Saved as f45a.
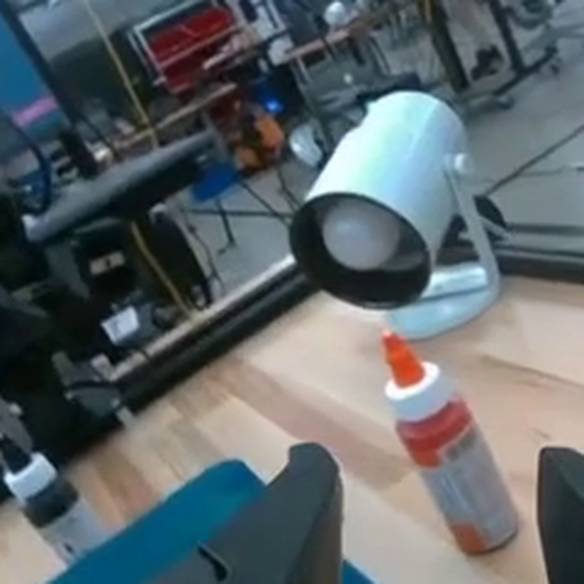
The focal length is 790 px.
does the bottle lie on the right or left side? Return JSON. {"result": "right"}
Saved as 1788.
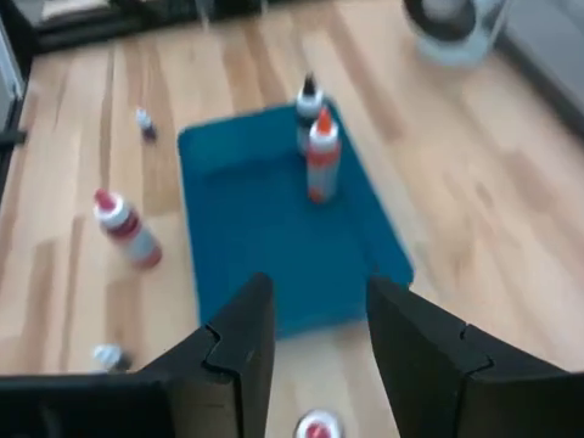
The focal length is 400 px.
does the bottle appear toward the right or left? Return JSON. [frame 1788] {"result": "left"}
